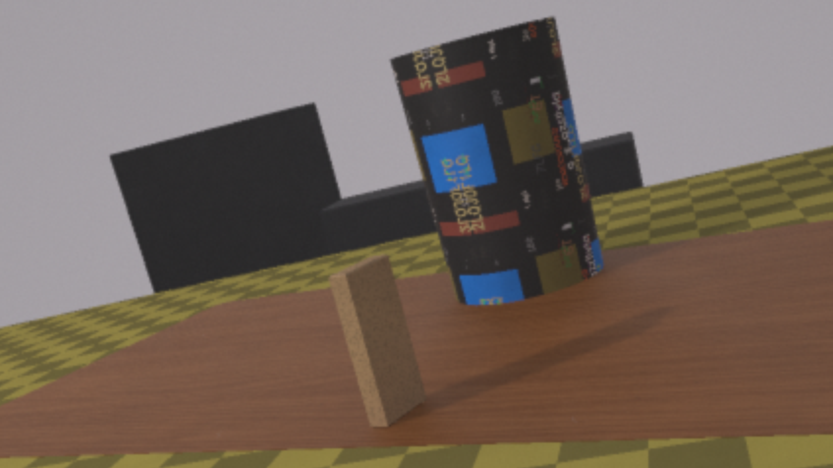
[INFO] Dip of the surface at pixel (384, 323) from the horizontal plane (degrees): 90 degrees
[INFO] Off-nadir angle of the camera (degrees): 82 degrees
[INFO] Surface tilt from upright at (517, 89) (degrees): 1 degree
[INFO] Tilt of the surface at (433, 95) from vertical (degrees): 1 degree
